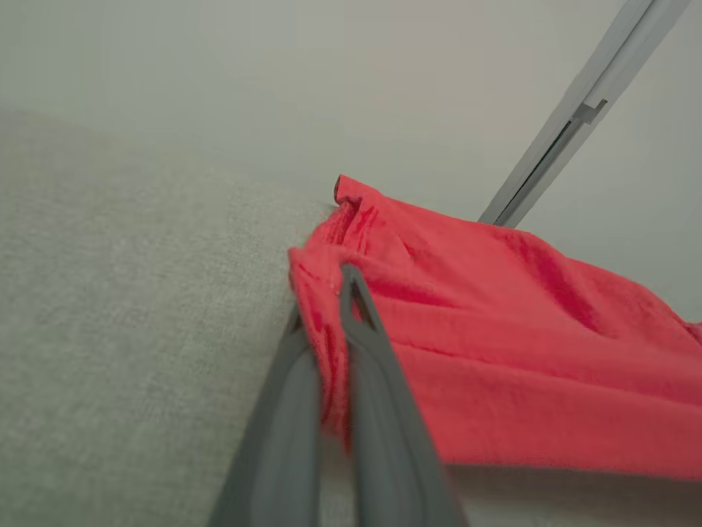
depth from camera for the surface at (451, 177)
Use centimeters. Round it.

57 cm

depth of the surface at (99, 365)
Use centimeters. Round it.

12 cm

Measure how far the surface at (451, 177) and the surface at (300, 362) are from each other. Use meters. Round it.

0.54 m

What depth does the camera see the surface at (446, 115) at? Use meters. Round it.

0.51 m

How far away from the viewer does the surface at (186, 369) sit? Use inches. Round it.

5 in

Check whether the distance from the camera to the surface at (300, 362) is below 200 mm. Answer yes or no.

Yes

